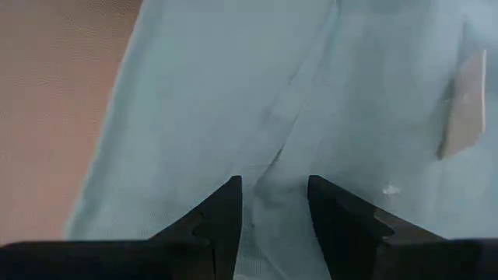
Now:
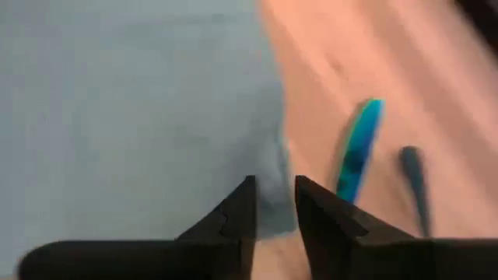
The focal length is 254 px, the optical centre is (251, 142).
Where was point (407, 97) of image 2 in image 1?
out of view
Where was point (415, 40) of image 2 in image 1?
out of view
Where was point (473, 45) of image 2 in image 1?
out of view
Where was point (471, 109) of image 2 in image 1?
out of view
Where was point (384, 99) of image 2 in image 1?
out of view
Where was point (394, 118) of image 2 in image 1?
out of view
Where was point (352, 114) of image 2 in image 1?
out of view
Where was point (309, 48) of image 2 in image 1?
out of view
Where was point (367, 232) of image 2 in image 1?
on the gripper
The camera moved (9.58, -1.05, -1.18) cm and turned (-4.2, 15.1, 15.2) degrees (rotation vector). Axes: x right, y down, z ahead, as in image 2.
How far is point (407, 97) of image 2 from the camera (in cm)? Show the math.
Same point in image 1: out of view, so can't triangulate
Estimated depth: about 19.0 cm
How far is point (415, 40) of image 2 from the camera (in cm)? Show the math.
Same point in image 1: out of view, so can't triangulate
Estimated depth: about 20.2 cm
